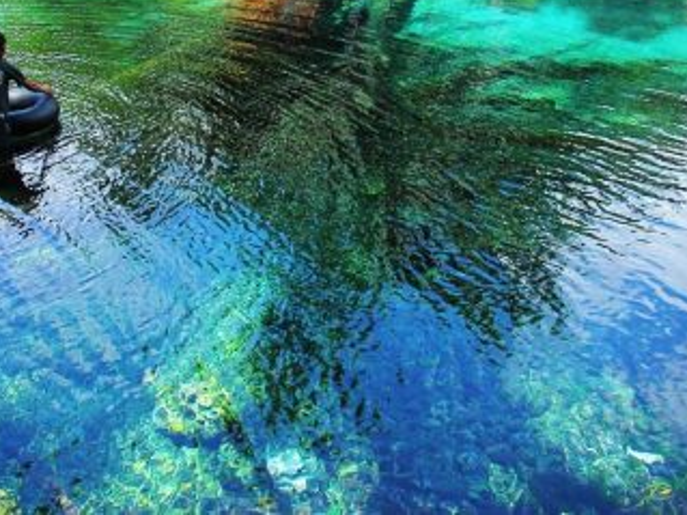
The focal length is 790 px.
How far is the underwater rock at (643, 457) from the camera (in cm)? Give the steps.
Edges: (626, 453), (664, 461)
Real size ≈ 35.6 cm
Apparent size = √((664 − 626)² + (461 − 453)²) = 39 px
Distance from the camera = focal length × real size / apparent size = 790 × 35.6 / 39 = 721.1 cm
